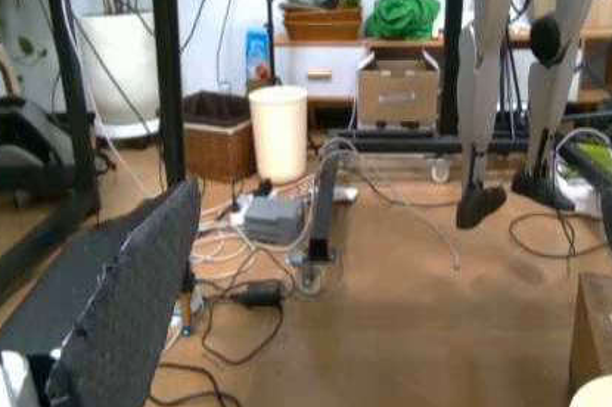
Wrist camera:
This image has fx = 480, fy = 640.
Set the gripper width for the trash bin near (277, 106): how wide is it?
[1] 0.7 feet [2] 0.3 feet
1
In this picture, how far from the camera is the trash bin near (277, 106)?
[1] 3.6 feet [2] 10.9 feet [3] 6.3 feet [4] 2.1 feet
3
